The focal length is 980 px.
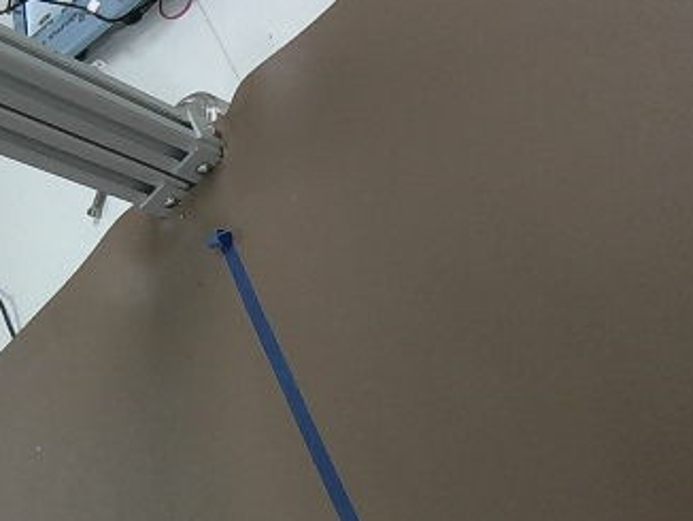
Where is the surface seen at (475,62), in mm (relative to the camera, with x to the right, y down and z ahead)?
(68, -106, 526)

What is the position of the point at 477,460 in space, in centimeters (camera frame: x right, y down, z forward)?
(6.2, 9.5, 47.3)

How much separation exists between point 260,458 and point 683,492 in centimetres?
23.5

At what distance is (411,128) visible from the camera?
54.2 cm

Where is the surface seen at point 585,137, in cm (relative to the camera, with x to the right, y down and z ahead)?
(11.5, -5.9, 47.7)

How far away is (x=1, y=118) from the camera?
52.2 cm

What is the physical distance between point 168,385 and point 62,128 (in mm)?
173

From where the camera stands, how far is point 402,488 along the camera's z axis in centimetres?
49.3

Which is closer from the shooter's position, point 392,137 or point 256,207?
point 392,137

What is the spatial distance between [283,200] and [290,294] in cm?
5.9

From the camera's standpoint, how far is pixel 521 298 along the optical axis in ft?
1.568

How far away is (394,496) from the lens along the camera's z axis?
496mm

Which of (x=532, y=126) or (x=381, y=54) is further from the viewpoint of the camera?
(x=381, y=54)

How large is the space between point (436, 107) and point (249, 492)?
0.780 feet

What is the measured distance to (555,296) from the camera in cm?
46.7

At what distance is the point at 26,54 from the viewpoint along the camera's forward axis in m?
0.510

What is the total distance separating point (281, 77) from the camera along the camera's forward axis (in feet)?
2.010

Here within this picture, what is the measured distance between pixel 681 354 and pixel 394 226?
6.65 inches

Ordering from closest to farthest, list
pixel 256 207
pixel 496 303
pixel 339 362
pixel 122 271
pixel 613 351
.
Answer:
pixel 613 351 < pixel 496 303 < pixel 339 362 < pixel 256 207 < pixel 122 271

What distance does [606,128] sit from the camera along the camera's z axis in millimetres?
471

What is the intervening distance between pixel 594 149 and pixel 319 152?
0.561 ft

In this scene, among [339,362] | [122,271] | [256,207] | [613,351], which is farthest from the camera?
[122,271]

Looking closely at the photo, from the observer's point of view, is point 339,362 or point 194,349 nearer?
point 339,362
